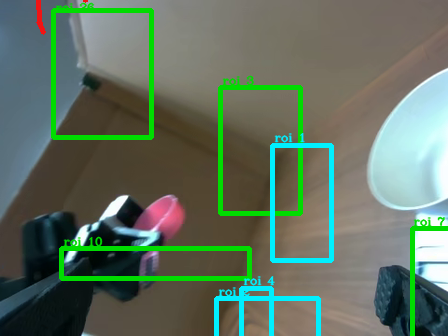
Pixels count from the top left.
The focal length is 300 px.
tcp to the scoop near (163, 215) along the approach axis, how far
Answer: about 29.5 cm
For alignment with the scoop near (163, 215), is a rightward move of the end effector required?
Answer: no
